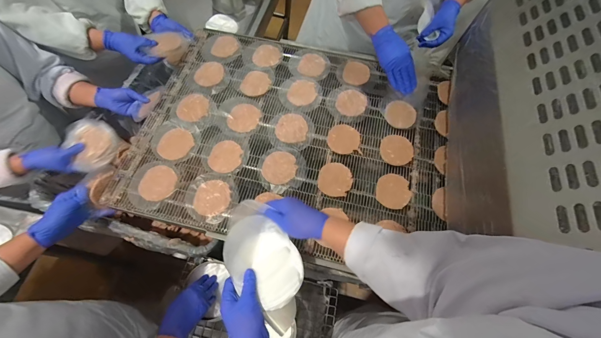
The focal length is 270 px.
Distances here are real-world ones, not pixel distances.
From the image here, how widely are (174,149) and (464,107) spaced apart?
70.2 centimetres

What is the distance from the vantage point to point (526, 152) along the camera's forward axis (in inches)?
16.89

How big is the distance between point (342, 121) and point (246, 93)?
28.0 cm

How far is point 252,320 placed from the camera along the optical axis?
43.3 cm

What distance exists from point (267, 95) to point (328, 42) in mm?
431

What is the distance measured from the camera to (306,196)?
2.142 feet

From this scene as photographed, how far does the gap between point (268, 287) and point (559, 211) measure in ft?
1.471

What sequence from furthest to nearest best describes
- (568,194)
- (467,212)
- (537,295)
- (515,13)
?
(515,13) → (467,212) → (568,194) → (537,295)

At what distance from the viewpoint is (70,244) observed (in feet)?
3.559

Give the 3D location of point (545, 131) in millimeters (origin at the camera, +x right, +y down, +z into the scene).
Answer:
(383, -58, 427)

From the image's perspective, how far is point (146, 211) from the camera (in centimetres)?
62.0

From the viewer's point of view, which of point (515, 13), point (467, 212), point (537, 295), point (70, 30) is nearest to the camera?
point (537, 295)

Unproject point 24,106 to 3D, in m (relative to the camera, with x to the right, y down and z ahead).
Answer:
(-0.763, -0.172, 0.753)

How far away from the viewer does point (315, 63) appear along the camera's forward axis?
0.818 m

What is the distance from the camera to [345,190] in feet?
2.144

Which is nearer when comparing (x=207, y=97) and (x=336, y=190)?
(x=336, y=190)

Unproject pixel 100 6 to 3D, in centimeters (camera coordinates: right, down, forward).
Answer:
(-63.1, -51.4, 86.1)

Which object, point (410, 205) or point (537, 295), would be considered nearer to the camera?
point (537, 295)

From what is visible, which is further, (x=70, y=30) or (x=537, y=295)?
(x=70, y=30)

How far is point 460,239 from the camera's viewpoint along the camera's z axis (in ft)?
1.301

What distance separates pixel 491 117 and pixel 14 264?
0.987 m

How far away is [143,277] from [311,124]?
115.0cm

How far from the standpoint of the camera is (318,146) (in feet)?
2.322
